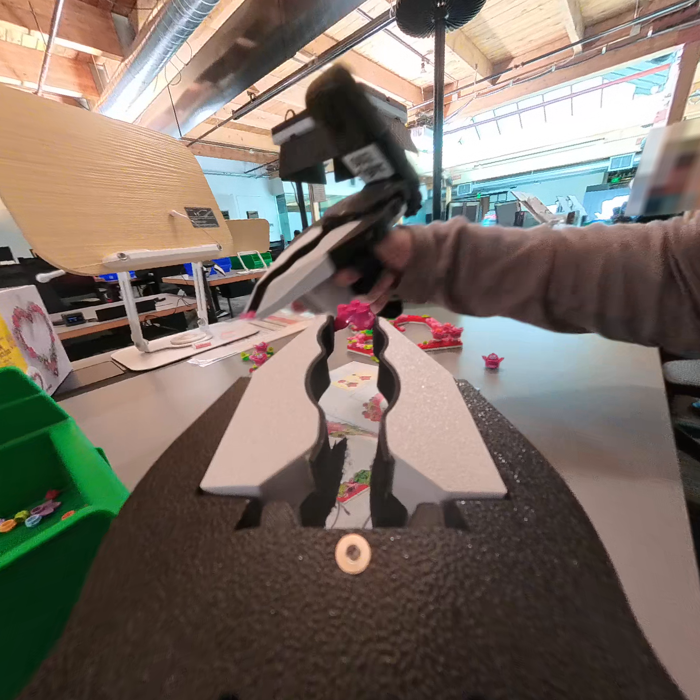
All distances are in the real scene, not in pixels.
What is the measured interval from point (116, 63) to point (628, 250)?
5.986 meters

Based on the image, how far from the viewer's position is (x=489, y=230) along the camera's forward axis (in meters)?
0.275

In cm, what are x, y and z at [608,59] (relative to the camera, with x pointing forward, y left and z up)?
(418.2, -367.8, 414.0)

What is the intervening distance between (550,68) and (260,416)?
6929mm

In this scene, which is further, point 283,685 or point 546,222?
point 546,222

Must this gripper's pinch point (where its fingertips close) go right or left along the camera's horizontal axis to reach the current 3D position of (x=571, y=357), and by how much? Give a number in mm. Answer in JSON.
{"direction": "right", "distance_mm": 279}

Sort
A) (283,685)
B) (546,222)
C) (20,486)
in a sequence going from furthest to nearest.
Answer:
(546,222) → (20,486) → (283,685)

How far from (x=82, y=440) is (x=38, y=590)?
163 millimetres

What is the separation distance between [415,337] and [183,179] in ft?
1.744

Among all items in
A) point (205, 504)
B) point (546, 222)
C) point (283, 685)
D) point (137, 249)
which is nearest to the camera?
point (283, 685)

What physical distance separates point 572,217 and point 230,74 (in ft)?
13.048

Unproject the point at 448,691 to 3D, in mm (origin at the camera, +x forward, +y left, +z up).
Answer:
(37, -12, -43)

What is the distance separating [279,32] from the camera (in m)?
2.385

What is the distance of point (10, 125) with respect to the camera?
354 millimetres

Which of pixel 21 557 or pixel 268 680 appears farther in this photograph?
pixel 21 557

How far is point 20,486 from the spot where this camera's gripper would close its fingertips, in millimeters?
268

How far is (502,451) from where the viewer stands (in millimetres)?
72

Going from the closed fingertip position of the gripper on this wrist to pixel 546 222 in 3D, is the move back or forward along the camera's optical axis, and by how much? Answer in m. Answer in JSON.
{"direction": "forward", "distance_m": 1.668}

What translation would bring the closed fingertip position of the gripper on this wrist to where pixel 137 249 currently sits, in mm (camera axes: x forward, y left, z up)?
(304, 329, 141)

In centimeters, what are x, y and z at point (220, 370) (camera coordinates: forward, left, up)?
(42.7, 18.8, -3.0)

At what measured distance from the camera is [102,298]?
9.562 feet

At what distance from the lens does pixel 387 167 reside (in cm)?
23.7

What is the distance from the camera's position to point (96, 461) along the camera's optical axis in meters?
0.179

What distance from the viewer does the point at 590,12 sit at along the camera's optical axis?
387.3 cm

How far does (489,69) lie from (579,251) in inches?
269.80

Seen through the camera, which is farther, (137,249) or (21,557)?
(137,249)

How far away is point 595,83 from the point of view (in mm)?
4672
